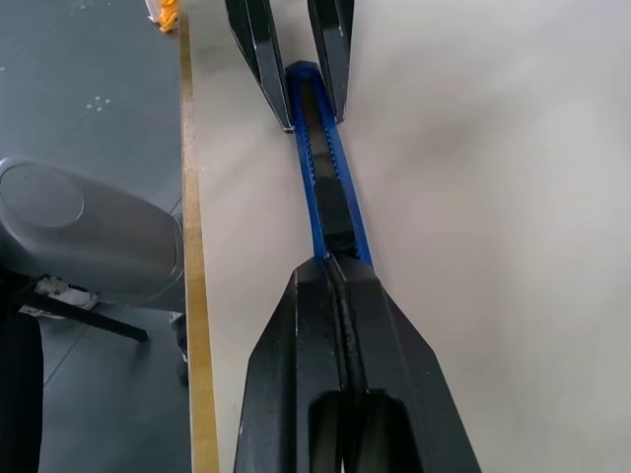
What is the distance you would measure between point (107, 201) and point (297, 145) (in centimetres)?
24.6

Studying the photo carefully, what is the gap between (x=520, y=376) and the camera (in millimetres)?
104

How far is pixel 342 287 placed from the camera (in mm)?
73

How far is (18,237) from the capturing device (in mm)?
262

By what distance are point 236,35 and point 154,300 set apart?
32.9 cm

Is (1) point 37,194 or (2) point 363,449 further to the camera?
(1) point 37,194

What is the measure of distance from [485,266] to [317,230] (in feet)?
0.18

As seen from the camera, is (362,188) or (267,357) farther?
(362,188)

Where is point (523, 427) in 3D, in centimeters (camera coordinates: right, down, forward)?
(5.4, 4.9, 9.8)

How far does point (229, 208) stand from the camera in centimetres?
13.4

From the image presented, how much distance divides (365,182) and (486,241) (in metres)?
0.05

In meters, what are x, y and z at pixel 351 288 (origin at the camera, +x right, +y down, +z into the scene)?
(0.007, 0.009, 0.072)

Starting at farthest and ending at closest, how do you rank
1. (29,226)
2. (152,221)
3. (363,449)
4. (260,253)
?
(152,221), (29,226), (260,253), (363,449)

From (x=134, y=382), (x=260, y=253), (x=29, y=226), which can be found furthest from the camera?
(x=134, y=382)

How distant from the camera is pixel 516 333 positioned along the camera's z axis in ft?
0.36

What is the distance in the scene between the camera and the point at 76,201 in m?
0.29

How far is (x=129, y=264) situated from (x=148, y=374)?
714mm

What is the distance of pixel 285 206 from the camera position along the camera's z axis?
135 mm

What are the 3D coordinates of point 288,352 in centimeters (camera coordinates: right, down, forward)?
(-0.4, 1.8, 6.2)

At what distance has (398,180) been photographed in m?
0.14

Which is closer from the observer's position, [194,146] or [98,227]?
[194,146]

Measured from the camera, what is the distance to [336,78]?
0.14m

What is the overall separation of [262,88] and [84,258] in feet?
0.80
